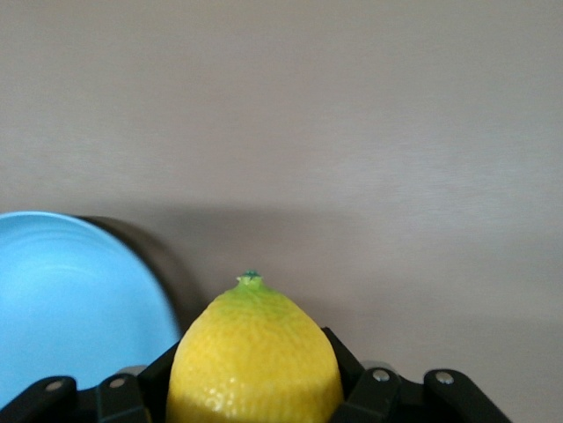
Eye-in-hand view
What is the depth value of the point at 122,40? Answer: Its depth is about 24.1 cm.
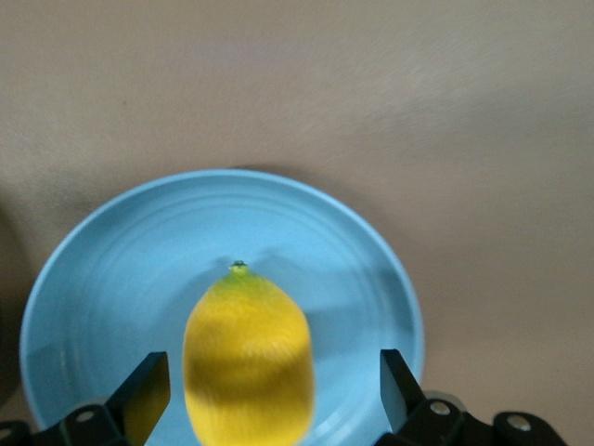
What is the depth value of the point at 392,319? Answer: Its depth is about 19.5 cm.
